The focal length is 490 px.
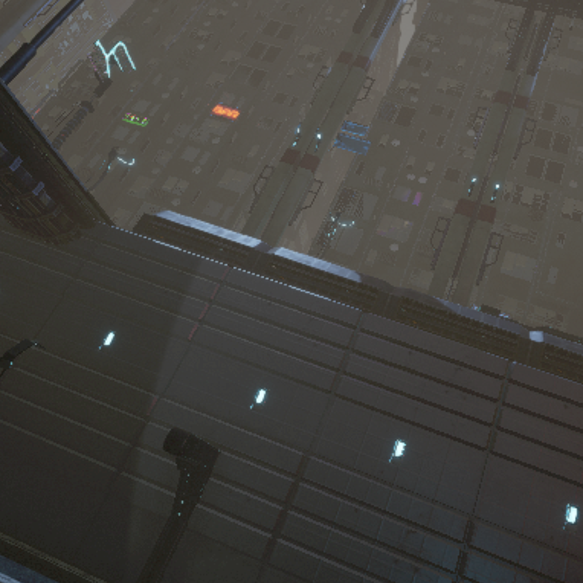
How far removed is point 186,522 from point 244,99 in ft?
107

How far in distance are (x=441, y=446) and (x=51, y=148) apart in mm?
17805

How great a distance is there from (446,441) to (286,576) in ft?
23.0

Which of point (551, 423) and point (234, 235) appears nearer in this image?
point (551, 423)

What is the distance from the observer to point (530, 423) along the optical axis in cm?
1665

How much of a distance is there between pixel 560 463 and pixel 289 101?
114 feet

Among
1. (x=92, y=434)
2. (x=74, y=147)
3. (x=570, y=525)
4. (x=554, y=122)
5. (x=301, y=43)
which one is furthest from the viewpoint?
(x=301, y=43)

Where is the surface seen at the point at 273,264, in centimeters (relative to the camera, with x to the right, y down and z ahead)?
(-65, -115, 2176)

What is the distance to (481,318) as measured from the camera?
64.2ft

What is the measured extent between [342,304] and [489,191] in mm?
12916

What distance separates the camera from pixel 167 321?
20366 millimetres

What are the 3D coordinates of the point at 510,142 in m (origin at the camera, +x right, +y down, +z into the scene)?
(13.14, -8.87, 27.93)

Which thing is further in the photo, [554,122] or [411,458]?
[554,122]

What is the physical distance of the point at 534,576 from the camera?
1473 centimetres

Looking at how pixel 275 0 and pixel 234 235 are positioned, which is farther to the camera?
pixel 275 0

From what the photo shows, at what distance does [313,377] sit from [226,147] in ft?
82.0

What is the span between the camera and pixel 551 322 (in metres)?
30.6

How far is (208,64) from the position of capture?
43510 mm

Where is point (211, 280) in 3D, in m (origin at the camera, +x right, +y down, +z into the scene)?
(-3.24, -0.45, 21.24)

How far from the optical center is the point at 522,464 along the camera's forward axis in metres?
16.1

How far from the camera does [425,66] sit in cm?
3926

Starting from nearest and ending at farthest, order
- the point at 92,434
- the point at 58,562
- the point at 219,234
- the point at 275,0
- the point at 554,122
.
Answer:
the point at 58,562, the point at 92,434, the point at 219,234, the point at 554,122, the point at 275,0

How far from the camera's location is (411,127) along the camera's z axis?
3651 centimetres
